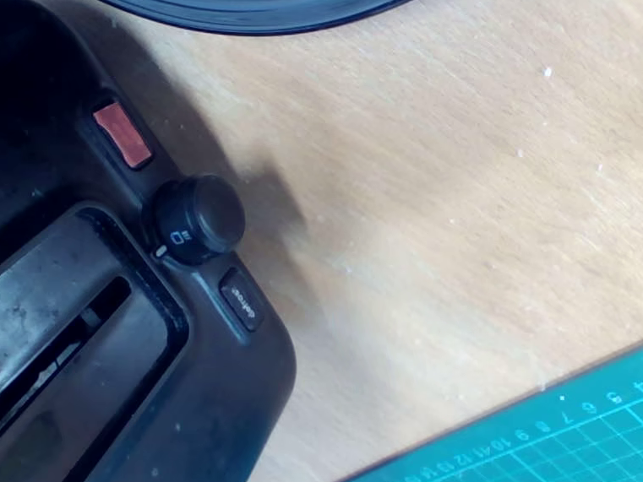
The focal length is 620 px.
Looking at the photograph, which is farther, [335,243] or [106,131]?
[335,243]

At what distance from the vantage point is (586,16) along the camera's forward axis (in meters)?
0.233

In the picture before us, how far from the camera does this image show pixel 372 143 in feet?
0.953

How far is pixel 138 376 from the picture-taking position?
0.782 feet

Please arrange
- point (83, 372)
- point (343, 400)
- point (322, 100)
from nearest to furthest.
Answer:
point (83, 372), point (322, 100), point (343, 400)

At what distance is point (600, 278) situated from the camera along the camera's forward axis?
0.285 meters

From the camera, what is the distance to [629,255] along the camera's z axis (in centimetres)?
27.4

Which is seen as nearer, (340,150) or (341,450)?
(340,150)

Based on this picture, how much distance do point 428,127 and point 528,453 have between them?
0.203m

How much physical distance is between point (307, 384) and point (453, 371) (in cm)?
10.0

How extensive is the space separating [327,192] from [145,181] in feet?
0.301

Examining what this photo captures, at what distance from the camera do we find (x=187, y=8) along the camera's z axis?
0.896 ft

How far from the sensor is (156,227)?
0.258 meters

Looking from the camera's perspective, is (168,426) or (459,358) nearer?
(168,426)

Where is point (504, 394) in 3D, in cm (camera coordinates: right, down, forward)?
(10.1, 8.5, 34.5)

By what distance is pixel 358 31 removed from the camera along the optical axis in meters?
0.266

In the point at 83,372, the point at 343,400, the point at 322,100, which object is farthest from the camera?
the point at 343,400

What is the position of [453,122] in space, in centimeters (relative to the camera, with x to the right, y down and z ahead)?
(5.6, -5.0, 27.1)

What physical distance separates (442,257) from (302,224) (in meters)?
0.075

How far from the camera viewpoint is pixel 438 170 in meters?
0.285

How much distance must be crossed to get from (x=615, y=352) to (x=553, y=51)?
0.490 ft

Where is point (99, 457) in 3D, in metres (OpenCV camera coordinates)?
(-0.078, 0.076, 0.215)

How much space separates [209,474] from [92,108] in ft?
0.517
